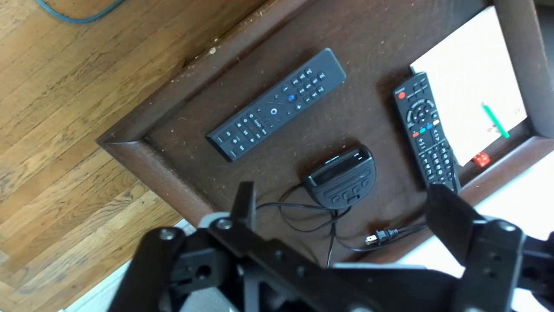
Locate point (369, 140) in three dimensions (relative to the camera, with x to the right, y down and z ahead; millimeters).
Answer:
(127, -24, 447)

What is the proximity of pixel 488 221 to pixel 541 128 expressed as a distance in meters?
0.486

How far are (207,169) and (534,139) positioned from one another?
0.498 metres

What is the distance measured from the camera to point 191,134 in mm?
387

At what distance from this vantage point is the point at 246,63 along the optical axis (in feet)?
1.205

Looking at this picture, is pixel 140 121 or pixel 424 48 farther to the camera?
pixel 424 48

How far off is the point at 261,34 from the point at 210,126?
0.123 metres

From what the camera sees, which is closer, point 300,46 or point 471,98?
point 300,46

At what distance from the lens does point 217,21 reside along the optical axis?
0.941 metres

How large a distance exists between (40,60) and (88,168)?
1.133 ft

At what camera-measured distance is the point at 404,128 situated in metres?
0.423

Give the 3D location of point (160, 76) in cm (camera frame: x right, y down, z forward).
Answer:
(-36.1, -24.7, 96.7)

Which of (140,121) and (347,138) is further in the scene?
(347,138)

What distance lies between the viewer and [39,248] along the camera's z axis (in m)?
1.121

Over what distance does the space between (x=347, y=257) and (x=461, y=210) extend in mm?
420

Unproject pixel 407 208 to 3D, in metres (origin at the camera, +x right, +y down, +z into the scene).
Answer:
(0.209, 0.083, 0.516)

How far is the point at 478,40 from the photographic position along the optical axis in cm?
41.4

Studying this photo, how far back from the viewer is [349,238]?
511 millimetres

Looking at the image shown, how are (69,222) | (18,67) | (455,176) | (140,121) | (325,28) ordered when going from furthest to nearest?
(69,222), (18,67), (455,176), (325,28), (140,121)

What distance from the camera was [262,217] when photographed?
46.0cm

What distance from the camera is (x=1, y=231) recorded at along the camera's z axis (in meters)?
1.065

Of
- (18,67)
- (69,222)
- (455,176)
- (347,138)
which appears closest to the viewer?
(347,138)

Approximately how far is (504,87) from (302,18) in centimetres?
31.2
